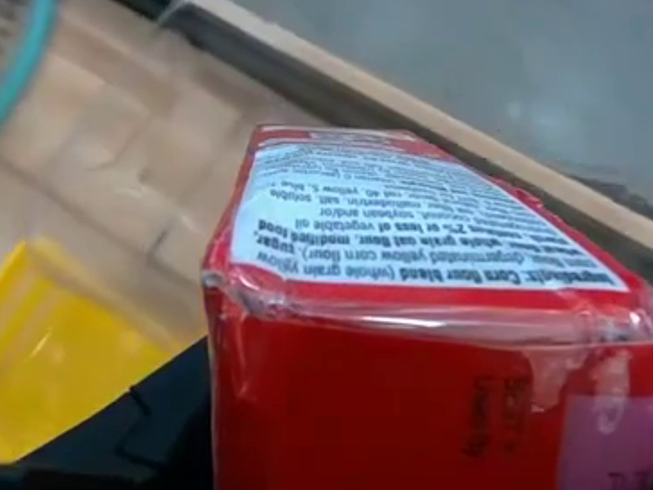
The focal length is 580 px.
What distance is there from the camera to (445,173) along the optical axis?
9.7 centimetres

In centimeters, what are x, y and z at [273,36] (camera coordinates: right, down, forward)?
(-3.5, -13.6, 38.0)

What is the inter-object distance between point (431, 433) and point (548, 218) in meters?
0.040

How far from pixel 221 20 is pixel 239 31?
1.5 cm

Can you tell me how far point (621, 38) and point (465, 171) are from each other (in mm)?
1379

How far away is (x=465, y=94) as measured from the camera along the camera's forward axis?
1254 millimetres

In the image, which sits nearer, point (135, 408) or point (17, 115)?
point (135, 408)

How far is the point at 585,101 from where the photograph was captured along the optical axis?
1232 millimetres

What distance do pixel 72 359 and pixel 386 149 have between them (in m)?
0.304

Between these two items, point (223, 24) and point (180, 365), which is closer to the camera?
point (180, 365)

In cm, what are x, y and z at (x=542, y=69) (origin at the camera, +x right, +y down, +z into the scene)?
(46.1, -37.5, 125.8)

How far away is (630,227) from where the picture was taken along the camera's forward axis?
1.077ft

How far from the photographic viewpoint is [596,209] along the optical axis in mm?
333

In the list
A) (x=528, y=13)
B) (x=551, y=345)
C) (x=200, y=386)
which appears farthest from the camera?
(x=528, y=13)

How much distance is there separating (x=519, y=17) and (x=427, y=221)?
4.532ft

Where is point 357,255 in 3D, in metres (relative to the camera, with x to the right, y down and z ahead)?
(0.003, 0.001, 0.062)

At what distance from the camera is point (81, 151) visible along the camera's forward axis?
385mm

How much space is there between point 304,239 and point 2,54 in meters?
0.419

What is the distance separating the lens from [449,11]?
1311 millimetres

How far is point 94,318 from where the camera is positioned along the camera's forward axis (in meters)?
0.353

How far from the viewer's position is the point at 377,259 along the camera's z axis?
0.202ft

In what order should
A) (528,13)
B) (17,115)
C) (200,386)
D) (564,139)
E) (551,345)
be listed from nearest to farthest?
(551,345), (200,386), (17,115), (564,139), (528,13)

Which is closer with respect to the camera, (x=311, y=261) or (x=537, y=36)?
(x=311, y=261)
